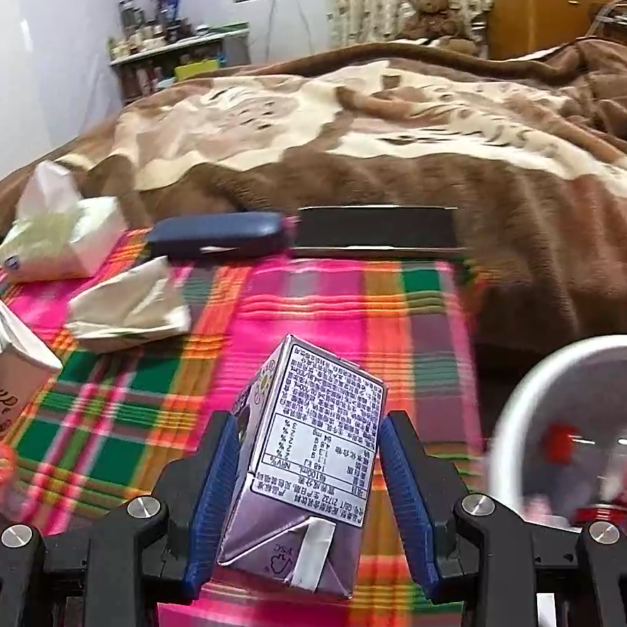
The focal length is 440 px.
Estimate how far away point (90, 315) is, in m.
0.30
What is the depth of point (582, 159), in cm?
54.3
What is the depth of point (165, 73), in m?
2.16
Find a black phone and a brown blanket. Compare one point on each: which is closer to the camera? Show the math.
Black phone: pixel (351, 231), depth ~ 38.8 cm
Brown blanket: pixel (603, 216), depth ~ 49.9 cm
Comparison: 38.8 < 49.9
Closer: black phone
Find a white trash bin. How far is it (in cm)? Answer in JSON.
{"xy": [611, 382], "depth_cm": 25.5}
